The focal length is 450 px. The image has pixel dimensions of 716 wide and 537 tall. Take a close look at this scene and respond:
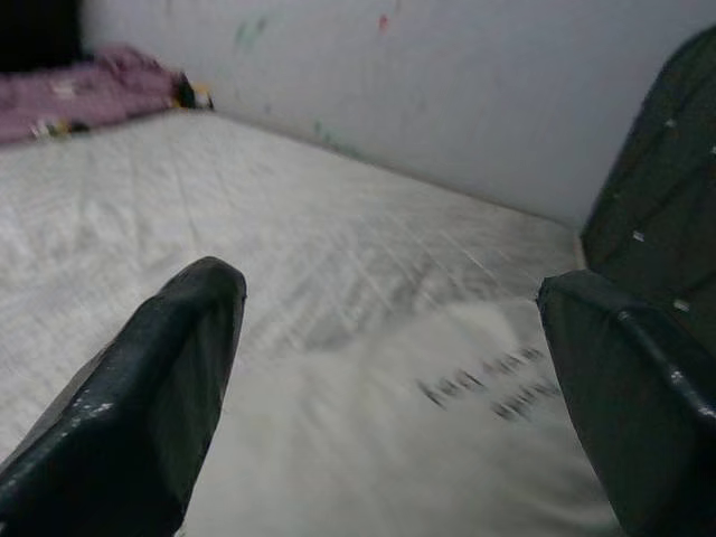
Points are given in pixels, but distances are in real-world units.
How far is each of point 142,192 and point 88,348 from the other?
0.485 metres

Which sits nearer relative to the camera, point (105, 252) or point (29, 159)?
point (105, 252)

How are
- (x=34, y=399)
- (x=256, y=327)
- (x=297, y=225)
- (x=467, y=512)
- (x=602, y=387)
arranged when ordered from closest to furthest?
1. (x=602, y=387)
2. (x=467, y=512)
3. (x=34, y=399)
4. (x=256, y=327)
5. (x=297, y=225)

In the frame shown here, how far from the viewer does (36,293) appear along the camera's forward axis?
2.132 ft

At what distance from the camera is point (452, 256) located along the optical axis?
3.249ft

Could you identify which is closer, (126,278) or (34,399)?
(34,399)

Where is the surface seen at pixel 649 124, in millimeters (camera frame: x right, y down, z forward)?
(625, -294, 980)

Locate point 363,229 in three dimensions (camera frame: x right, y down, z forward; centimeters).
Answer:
(1.0, -7.1, 102.1)

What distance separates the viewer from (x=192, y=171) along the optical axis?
3.674ft

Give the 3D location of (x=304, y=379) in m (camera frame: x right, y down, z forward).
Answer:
(-0.047, 0.104, 0.403)

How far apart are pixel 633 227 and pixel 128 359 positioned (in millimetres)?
967

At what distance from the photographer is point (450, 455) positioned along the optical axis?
0.337m

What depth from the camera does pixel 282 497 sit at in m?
0.295

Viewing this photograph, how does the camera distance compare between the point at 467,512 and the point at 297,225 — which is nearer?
the point at 467,512

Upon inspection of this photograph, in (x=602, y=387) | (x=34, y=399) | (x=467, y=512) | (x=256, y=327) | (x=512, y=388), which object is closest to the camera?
(x=602, y=387)

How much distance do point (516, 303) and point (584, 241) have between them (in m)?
0.718

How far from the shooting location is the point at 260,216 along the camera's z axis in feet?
3.236

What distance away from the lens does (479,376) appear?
418 millimetres

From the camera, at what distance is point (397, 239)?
1010mm

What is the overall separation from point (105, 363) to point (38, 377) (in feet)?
1.935

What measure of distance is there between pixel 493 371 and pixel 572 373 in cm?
35.4

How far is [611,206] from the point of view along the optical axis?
104.5 centimetres

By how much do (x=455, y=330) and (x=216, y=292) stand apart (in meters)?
0.444
